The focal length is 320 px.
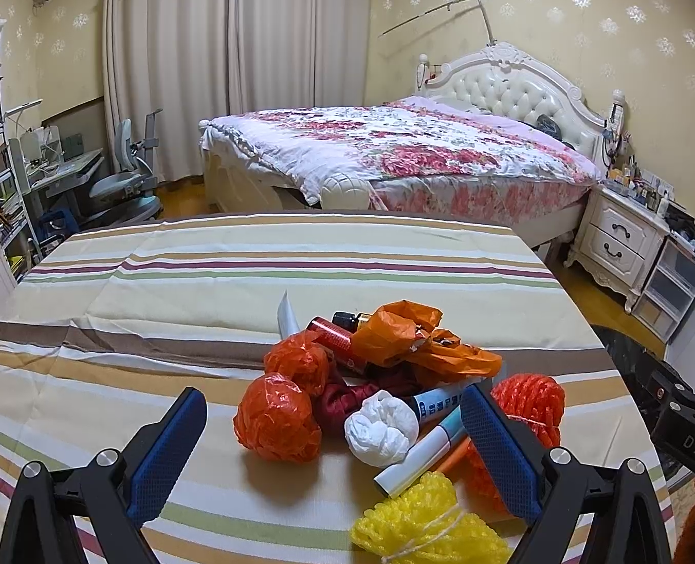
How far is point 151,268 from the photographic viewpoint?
1.056 feet

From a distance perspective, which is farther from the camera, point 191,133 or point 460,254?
point 191,133

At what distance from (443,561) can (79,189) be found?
263.6 centimetres

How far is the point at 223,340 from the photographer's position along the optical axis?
9.46 inches

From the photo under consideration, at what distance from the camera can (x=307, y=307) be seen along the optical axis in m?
0.278

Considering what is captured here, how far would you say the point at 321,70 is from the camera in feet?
8.352

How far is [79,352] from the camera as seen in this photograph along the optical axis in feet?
0.691

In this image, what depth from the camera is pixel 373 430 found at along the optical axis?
140mm

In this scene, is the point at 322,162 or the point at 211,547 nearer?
the point at 211,547

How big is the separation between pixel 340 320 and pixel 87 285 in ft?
1.051

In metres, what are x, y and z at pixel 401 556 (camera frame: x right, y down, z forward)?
(0.025, 0.116, 0.095)

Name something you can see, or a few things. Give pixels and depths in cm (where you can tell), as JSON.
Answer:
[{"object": "orange bag", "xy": [401, 341], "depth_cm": 17.6}, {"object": "yellow foam net", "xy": [429, 539]}, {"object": "striped table", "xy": [175, 287], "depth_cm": 29.6}, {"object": "red foam net", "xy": [532, 402]}, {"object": "chair", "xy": [123, 189], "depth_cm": 164.2}, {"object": "white paper wad", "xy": [383, 428], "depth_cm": 14.1}]

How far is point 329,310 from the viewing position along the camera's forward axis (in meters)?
0.276

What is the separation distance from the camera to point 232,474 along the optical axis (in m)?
0.152

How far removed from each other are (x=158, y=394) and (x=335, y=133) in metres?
0.992

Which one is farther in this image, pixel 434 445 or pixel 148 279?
pixel 148 279

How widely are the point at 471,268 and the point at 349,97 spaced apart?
3.166 m

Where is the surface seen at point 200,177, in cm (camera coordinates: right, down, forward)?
(-131.9, -97.1, 253.5)
